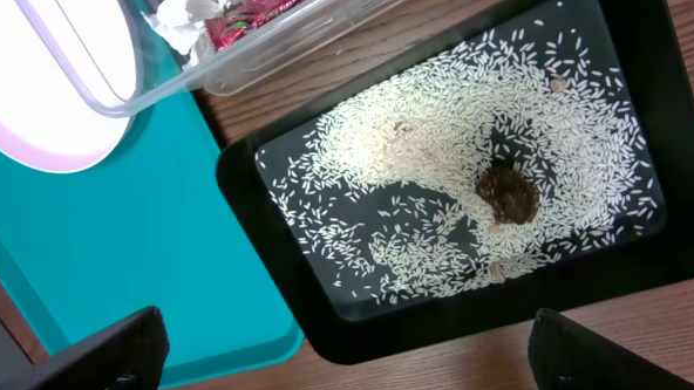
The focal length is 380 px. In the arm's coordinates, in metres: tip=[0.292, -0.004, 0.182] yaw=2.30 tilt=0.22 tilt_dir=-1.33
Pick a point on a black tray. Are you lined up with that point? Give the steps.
Black tray: pixel (673, 255)
Going straight down, the gripper lands at: (399, 156)
Gap right in the image ≈ 0.179 m
Gap up in the image ≈ -0.053 m
Image right, in the arm's axes = (cos(yaw), sin(yaw)) = (cos(2.30), sin(2.30)) = (-0.666, 0.746)
Image up, in the arm's axes = (-sin(yaw), cos(yaw)) = (-0.746, -0.666)
Move = gap right * image right + gap up * image up = 0.179 * (-0.666, 0.746) + (-0.053) * (-0.746, -0.666) = (-0.080, 0.169) m
Goal = tip + move = (0.292, -0.004) + (-0.080, 0.169) = (0.212, 0.165) m
Distance to move = sqrt((-0.080)^2 + 0.169^2) = 0.187 m
Lined up (within 0.02 m)? 0.187 >= 0.02, so no
